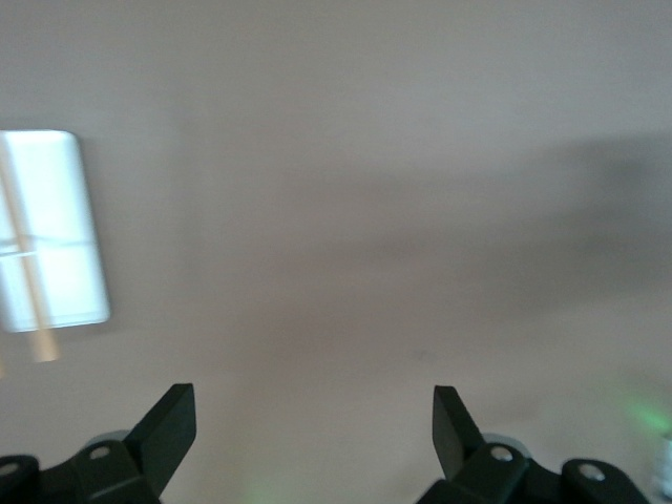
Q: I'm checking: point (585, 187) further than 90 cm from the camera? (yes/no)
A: no
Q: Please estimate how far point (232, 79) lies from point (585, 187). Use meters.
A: roughly 0.565 m
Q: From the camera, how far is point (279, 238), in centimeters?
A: Estimated at 56.3 cm.
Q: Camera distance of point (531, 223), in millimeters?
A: About 651 mm from the camera.
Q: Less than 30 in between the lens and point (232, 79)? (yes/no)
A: yes
